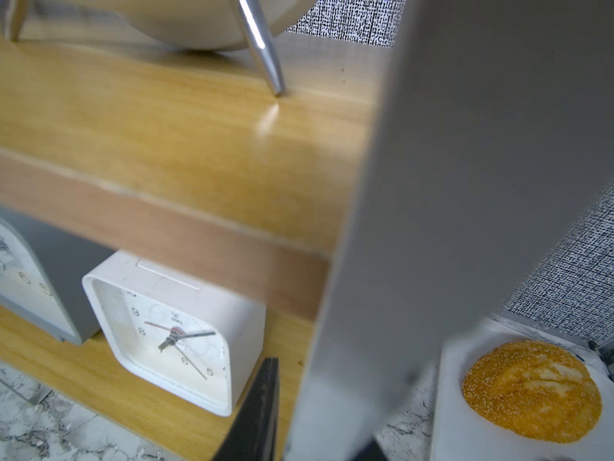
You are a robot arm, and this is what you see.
Which one's further back, the point at (x=128, y=368) or the point at (x=174, y=171)?
=> point at (x=128, y=368)
the camera and the point at (x=574, y=420) more than 10 centimetres apart? Write 1 for yes and 0 for no.
=> 1
how far is the point at (x=174, y=171) from the point at (x=128, y=368) in real life
(in centimeters) Just the number.
=> 16.9
Measure how far the point at (x=68, y=427) and the point at (x=601, y=427) are from each other. (in centimeters) Just the number.
=> 62.2
For this image, determine the depth of the point at (x=130, y=84). (in centimeters) Just the number.
=> 7.9
So how far away from us is the point at (x=601, y=427) in this picture? (in centimeters) Just the number.
=> 33.3
